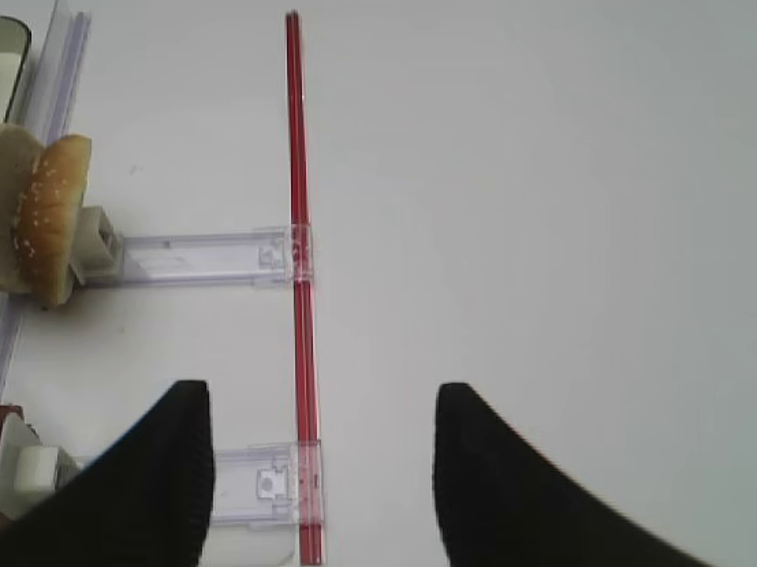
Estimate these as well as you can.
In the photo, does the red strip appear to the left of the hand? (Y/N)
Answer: Y
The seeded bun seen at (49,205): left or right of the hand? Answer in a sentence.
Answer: For alignment with the seeded bun seen at (49,205), the direction of travel is left.
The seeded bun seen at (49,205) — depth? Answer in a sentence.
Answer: From the lens, the seeded bun seen at (49,205) is about 32.1 cm away.
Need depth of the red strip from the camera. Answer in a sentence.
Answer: Measured from the camera, the red strip is 37.5 cm away.
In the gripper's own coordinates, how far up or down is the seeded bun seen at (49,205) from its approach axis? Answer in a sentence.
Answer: The gripper's vertical error to the seeded bun seen at (49,205), expressed in its own frame, is 2.4 cm down.
